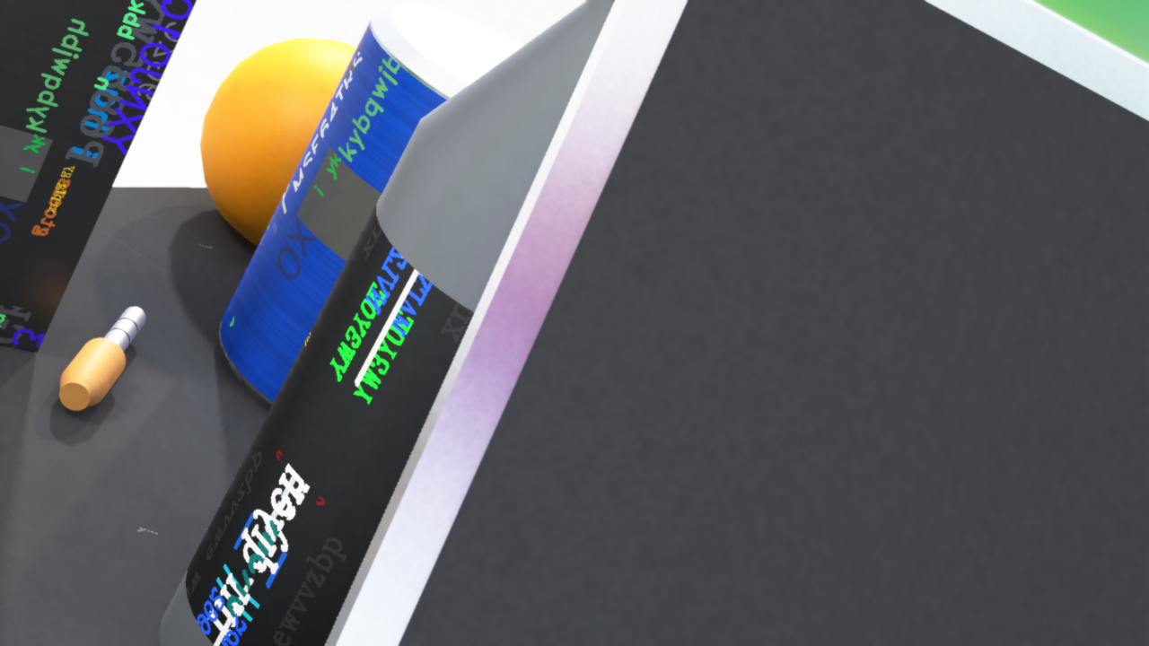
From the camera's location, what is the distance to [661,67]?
283 mm

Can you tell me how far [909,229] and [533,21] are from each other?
4563mm

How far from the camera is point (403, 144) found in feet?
1.52

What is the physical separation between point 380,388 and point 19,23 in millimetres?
140

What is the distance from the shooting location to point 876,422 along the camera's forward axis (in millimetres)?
297

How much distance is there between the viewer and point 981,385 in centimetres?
30.1

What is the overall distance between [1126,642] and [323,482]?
15.3 cm

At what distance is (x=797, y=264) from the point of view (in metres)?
0.29

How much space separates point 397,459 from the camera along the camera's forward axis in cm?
34.7

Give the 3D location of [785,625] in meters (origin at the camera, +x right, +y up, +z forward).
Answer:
(0.035, -0.050, 0.295)

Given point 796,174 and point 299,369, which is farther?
point 299,369

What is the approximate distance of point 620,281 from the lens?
0.28 m

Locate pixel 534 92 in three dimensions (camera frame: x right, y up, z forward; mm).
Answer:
(-7, 43, 334)

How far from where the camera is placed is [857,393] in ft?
0.97

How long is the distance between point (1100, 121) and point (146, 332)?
291 mm

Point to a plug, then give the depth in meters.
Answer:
(100, 363), 0.452 meters

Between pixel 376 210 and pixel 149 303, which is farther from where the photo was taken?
pixel 149 303

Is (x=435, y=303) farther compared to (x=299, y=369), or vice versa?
(x=299, y=369)
